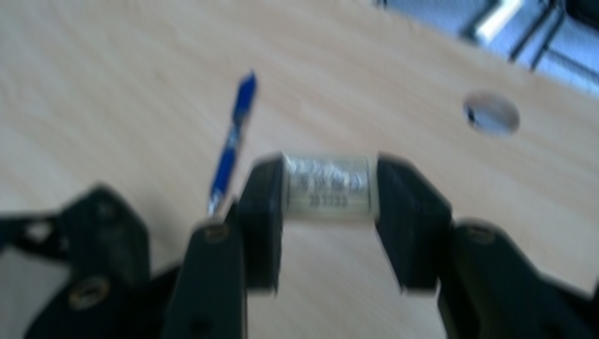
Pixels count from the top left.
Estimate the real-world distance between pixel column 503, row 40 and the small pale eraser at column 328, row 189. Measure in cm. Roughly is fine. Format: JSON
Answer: {"estimate_cm": 151}
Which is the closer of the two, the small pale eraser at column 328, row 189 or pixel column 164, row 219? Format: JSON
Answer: {"estimate": "small pale eraser at column 328, row 189"}
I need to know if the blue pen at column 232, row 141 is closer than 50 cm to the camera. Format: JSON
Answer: {"estimate": true}
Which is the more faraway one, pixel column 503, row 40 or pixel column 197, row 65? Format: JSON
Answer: {"estimate": "pixel column 503, row 40"}
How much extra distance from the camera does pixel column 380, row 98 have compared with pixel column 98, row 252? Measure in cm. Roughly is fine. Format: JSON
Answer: {"estimate_cm": 15}
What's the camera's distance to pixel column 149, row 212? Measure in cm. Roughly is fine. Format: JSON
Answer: {"estimate_cm": 23}
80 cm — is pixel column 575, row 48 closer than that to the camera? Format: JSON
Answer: {"estimate": false}
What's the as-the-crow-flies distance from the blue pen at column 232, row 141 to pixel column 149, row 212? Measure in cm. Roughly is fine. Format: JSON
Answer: {"estimate_cm": 8}
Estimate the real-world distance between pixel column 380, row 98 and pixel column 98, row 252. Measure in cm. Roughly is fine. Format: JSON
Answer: {"estimate_cm": 25}
